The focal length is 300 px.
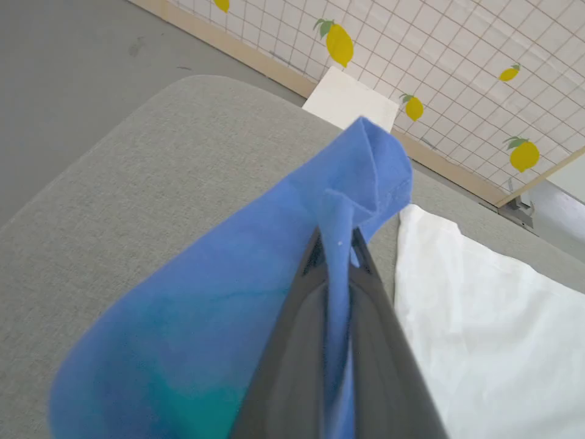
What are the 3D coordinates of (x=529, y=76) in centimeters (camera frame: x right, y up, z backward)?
(55.2, 33.4, -61.9)

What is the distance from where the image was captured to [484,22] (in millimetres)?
581

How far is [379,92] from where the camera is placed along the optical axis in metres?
0.810

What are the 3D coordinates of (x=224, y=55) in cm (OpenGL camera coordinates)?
(-21.4, 51.8, -94.3)

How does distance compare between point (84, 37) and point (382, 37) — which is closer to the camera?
point (382, 37)

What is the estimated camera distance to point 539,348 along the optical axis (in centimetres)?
28.8

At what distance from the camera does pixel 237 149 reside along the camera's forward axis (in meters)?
0.332

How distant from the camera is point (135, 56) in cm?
86.3

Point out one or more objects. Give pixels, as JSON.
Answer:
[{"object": "blue cloth", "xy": [362, 165]}]

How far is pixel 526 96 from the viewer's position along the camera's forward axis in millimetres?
652

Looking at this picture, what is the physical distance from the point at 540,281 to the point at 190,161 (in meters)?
0.431

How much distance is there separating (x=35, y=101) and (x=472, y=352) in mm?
997

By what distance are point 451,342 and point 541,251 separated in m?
0.240

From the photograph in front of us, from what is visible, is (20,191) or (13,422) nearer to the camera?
(13,422)

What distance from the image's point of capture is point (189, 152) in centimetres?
31.7

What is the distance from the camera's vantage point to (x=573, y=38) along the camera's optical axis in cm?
52.9

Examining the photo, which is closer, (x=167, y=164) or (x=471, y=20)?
(x=167, y=164)

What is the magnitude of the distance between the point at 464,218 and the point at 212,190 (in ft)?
1.014
